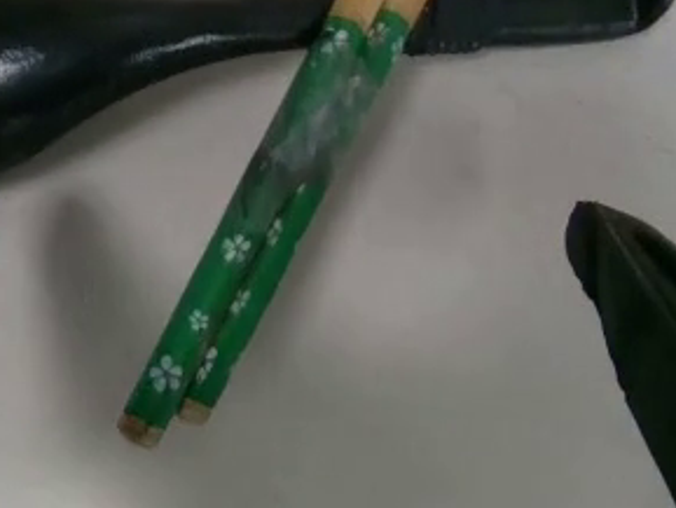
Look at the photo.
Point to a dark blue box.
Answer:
No dark blue box in this image
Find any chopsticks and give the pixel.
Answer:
(384, 19)
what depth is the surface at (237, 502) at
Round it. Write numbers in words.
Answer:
Eighteen centimetres
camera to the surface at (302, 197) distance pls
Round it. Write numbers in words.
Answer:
Thirteen centimetres
